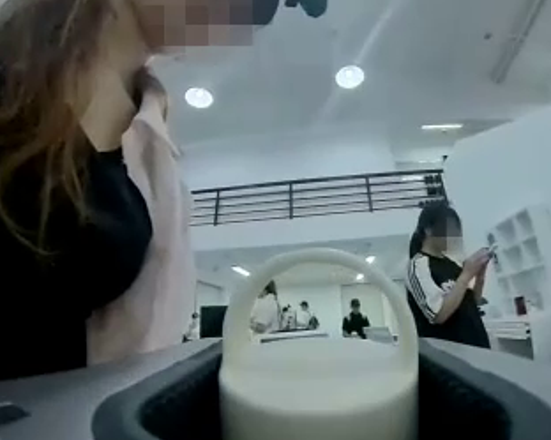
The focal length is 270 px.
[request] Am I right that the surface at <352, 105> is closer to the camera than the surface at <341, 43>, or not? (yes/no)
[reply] no
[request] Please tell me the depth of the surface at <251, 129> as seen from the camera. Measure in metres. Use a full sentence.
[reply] From where the picture was taken, the surface at <251, 129> is about 5.20 meters away.
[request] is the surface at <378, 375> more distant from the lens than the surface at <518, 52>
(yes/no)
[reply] no
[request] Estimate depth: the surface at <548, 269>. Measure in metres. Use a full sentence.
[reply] In camera coordinates, the surface at <548, 269> has a depth of 1.68 meters.
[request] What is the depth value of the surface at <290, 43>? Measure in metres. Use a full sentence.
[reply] Seen from the camera, the surface at <290, 43> lies at a depth of 3.62 meters.
